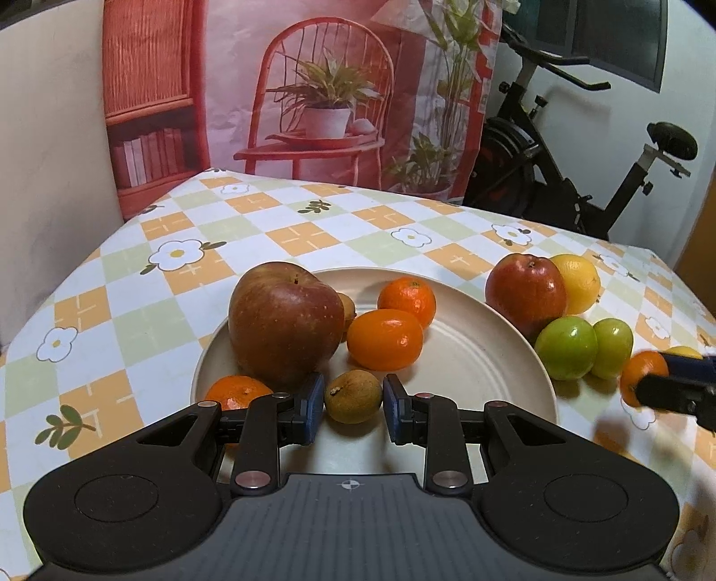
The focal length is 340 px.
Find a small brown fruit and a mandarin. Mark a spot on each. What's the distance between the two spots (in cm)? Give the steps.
Small brown fruit: pixel (352, 397), depth ≈ 14.6 cm
Mandarin: pixel (407, 302), depth ≈ 20.8 cm
Gap across the image ≈ 5.5 cm
Depth gap = 20.8 − 14.6 = 6.2 cm
Straight-line distance = √(gap across the image² + depth gap²) = √(5.5² + 6.2²) = 8.3 cm
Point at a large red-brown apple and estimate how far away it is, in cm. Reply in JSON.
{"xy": [284, 324], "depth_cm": 15.1}
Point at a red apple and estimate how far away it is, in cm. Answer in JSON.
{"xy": [526, 295], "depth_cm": 21.8}
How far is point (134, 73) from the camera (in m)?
0.424
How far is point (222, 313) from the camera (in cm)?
23.0
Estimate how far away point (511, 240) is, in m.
0.387
